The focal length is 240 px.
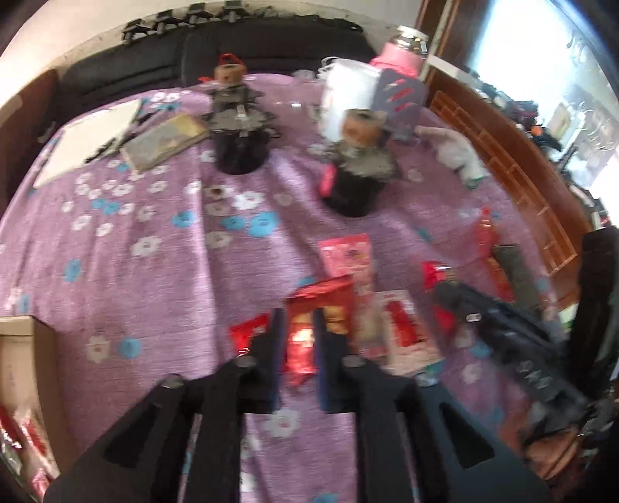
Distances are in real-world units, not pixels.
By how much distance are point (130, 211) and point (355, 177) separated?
215 millimetres

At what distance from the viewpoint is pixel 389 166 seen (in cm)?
19.3

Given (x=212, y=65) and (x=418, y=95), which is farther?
(x=212, y=65)

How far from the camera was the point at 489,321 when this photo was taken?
99mm

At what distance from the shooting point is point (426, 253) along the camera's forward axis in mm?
205

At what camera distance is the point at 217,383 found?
6.2cm

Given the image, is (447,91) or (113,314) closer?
(113,314)

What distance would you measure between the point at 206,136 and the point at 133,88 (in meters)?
1.098

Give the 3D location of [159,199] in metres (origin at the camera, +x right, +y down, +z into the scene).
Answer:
(-0.139, -0.054, 0.206)

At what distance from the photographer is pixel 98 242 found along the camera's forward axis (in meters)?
0.170

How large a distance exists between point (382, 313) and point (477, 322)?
70 mm

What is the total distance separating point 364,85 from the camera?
20.6 cm

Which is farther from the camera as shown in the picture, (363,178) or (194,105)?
(194,105)

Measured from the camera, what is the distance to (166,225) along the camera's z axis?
0.622 feet

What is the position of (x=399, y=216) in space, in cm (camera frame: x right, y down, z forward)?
(10.3, -3.8, 22.6)

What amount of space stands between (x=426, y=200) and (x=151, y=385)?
32.0 cm

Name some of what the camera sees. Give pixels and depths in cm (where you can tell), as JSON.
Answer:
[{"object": "red snack pack", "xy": [321, 298], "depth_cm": 12.9}, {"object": "cardboard box", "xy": [27, 360]}]

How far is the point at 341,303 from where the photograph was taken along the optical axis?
0.441 feet
